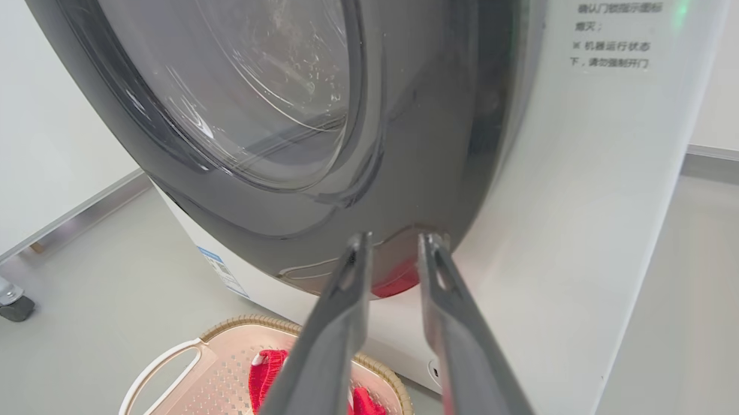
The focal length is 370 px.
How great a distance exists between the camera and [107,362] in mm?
610

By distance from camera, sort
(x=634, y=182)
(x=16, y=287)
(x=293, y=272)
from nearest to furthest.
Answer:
1. (x=634, y=182)
2. (x=293, y=272)
3. (x=16, y=287)

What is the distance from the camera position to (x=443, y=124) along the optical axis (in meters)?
0.141

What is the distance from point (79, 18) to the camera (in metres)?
0.326

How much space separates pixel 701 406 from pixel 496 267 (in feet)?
1.211

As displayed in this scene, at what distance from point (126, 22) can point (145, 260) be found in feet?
2.059

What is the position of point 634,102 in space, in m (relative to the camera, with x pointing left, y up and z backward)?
(-0.099, 0.039, -0.135)

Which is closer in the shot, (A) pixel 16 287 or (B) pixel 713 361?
(B) pixel 713 361

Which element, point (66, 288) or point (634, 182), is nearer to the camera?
point (634, 182)

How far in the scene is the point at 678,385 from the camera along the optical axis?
0.403 m

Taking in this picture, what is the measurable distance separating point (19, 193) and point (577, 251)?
1.112 metres

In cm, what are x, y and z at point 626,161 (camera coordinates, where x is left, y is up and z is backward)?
(-10.6, 1.9, -14.9)

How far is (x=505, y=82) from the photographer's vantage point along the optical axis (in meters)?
0.123

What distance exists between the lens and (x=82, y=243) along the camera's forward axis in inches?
36.78

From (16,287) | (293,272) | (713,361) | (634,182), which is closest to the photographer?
(634,182)

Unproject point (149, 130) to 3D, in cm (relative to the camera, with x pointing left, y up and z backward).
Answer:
(22.0, 7.7, -37.4)

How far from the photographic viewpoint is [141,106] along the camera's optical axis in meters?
0.367

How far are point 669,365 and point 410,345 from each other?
0.325m

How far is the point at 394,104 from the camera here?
0.152 m

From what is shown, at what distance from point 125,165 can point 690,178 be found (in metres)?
1.294

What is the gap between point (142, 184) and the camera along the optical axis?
1119 mm

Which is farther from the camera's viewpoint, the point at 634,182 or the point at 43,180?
the point at 43,180

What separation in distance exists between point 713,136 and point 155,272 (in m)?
1.070
